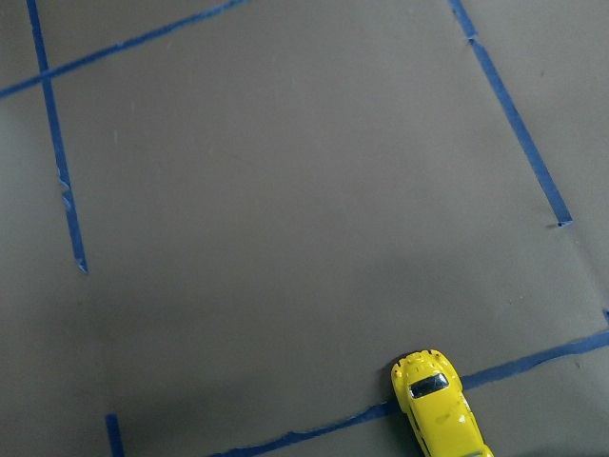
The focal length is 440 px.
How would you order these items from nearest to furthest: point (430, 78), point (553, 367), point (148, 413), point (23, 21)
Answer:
point (553, 367) < point (148, 413) < point (430, 78) < point (23, 21)

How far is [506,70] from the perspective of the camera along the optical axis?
375 millimetres

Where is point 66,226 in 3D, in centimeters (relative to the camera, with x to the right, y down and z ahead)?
(-21.9, -0.1, 40.2)

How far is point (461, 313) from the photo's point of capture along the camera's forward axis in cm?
33.9

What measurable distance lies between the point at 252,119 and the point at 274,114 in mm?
20

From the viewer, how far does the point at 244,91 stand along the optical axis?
40.6cm

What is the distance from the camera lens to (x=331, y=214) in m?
0.370

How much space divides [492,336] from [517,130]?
16.8 cm

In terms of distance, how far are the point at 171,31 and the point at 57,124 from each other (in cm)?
14.3

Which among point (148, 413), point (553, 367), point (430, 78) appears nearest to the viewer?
point (553, 367)

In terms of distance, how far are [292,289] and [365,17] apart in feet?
0.843

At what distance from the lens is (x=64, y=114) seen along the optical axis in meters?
0.428

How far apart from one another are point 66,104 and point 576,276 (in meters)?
0.477

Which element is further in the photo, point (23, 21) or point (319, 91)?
point (23, 21)

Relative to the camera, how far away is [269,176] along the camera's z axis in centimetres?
38.5

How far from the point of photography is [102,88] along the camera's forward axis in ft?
1.407

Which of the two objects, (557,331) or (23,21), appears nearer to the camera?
(557,331)

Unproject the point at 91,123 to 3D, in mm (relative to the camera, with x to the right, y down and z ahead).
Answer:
(-205, -99, 422)

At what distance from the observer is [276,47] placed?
1.349 ft

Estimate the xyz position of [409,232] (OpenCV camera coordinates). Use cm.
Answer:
(8.4, 0.5, 35.7)

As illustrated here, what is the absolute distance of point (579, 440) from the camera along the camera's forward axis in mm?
310

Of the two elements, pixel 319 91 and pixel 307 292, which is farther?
pixel 319 91

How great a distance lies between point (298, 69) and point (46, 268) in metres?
0.291
